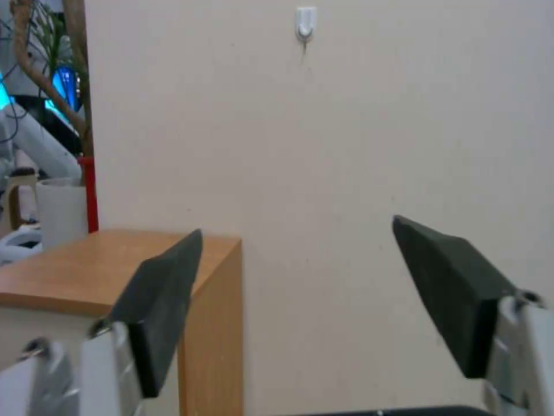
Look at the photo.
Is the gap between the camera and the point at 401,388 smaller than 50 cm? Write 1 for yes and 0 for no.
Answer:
0
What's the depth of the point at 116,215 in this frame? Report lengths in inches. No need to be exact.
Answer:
About 31 in
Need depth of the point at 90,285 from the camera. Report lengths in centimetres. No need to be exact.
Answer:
About 48 cm
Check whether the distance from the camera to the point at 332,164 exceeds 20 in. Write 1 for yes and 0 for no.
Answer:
1
